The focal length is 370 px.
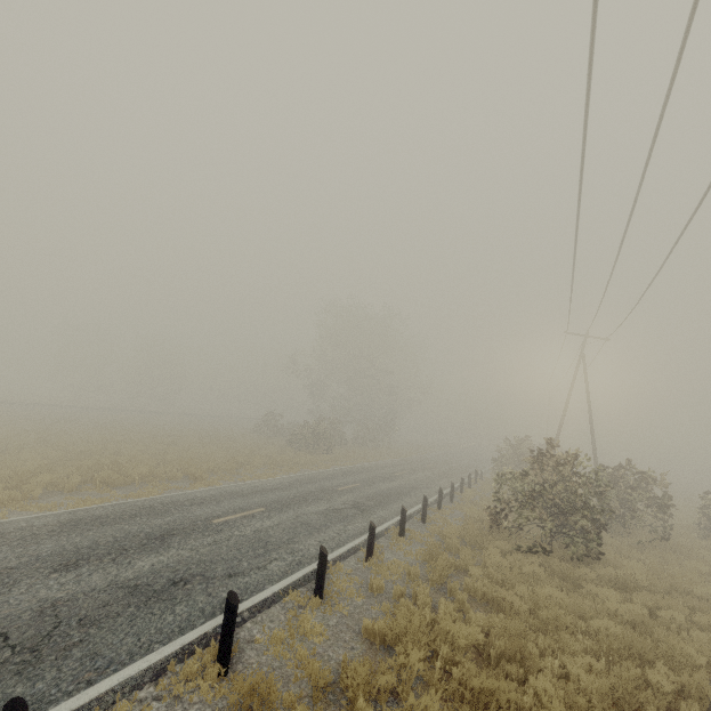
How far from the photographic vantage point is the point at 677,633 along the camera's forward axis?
783 cm

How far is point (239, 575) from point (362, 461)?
2312cm

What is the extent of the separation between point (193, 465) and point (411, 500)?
401 inches

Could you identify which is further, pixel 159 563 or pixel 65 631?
pixel 159 563

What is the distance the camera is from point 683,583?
10.2 metres

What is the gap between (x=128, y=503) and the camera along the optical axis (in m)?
11.6

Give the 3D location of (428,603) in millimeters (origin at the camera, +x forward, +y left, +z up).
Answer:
(7589, -1540, -5254)

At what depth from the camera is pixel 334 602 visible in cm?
750

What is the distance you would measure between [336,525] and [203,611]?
5962 mm

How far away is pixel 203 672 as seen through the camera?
5.06 meters

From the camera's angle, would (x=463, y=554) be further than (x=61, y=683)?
Yes

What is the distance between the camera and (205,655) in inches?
209

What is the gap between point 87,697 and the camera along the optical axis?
14.3 feet

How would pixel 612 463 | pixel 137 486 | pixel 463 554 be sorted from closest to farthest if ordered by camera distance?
pixel 463 554
pixel 137 486
pixel 612 463

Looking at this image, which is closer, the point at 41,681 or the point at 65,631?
the point at 41,681

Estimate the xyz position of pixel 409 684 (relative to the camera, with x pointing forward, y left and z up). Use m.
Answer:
(5.16, -0.77, -4.74)

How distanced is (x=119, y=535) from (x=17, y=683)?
4773 millimetres

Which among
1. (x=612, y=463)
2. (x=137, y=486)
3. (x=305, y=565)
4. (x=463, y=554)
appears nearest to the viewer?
(x=305, y=565)

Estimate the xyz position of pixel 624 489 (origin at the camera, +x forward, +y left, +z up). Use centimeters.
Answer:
(1522, -1137, -573)

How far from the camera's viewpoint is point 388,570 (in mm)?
9266

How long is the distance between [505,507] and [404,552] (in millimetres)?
4108
